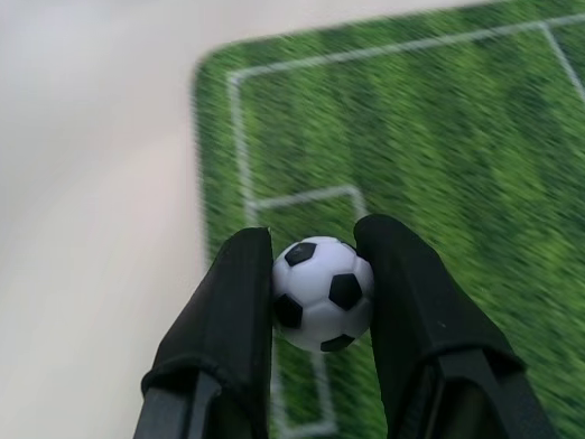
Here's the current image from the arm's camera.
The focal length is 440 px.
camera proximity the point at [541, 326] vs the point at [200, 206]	The point at [541, 326].
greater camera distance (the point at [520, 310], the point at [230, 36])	The point at [230, 36].
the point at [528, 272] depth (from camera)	11.3 cm.
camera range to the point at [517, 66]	13.9 cm.
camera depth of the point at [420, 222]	12.2 cm.
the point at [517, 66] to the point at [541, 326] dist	8.2 cm.
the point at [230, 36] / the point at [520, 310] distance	12.7 cm.
